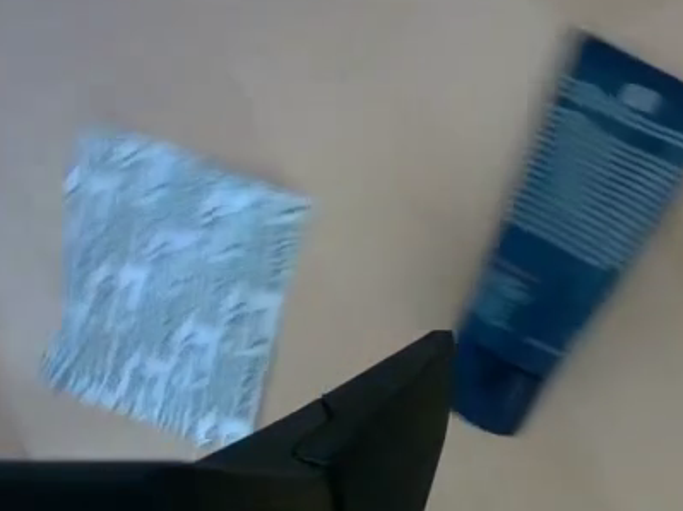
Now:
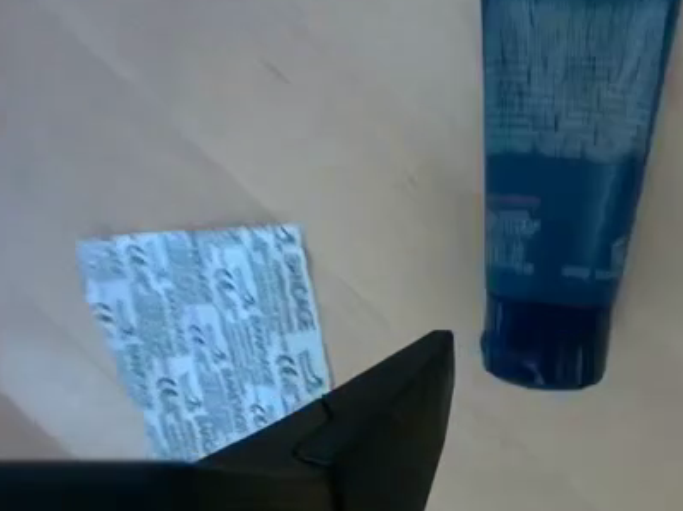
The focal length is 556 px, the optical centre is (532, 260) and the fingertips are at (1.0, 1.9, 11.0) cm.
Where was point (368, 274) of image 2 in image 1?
[349, 269]
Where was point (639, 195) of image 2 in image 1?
[608, 301]
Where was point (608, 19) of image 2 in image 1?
[638, 158]
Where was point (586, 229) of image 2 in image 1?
[558, 315]
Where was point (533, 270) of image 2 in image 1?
[510, 331]
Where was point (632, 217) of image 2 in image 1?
[592, 313]
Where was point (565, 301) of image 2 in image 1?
[517, 362]
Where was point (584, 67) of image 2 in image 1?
[607, 186]
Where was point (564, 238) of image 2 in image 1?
[542, 315]
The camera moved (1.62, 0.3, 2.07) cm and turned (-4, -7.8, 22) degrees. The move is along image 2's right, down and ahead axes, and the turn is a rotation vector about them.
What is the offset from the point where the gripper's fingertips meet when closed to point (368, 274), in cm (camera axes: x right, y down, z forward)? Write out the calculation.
Match in image 1: (349, 269)
Lens distortion: small
Without the rotation = (349, 269) rotated by (4, 7.8, -22) degrees = (437, 283)
Shift in x = 437 - 368 = 69 px
Pixels from centre = 437 - 532 = -95 px
Depth = (focal length × move right - pixels from centre × move ahead) / shift = (556 × 1.62 - (-95) × 2.07) / 69 = (900.72 - (-196.65)) / 69 = 1097.37 / 69 = 15.9 cm
Right of the camera = (x - centre x) × depth / focal length = (368 - 532) × 15.9 / 556 = -4.7 cm
Down from the camera = (y - centre y) × depth / focal length = (274 - 260) × 15.9 / 556 = 0.4 cm
Offset = (right, down, depth) - fingertips = (-4.7, 0.4, 15.9) - (1.0, 1.9, 11.0) = (-5.7, -1.5, 4.9) cm
If I closed now, would that point be between the fingertips? no
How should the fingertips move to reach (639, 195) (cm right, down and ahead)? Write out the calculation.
Match in image 1: (608, 301)
Lens distortion: small
Without the rotation = (608, 301) rotated by (4, 7.8, -22) degrees = (688, 217)
Shift in x = 688 - 639 = 49 px
Pixels from centre = 688 - 532 = 156 px
Depth = (focal length × move right - pixels from centre × move ahead) / shift = (556 × 1.62 - 156 × 2.07) / 49 = (900.72 - 322.92) / 49 = 577.8 / 49 = 11.8 cm
Right of the camera = (x - centre x) × depth / focal length = (639 - 532) × 11.8 / 556 = 2.3 cm
Down from the camera = (y - centre y) × depth / focal length = (195 - 260) × 11.8 / 556 = -1.4 cm
Offset = (right, down, depth) - fingertips = (2.3, -1.4, 11.8) - (1.0, 1.9, 11.0) = (1.3, -3.3, 0.8) cm
If I closed now, would that point be between the fingertips? no
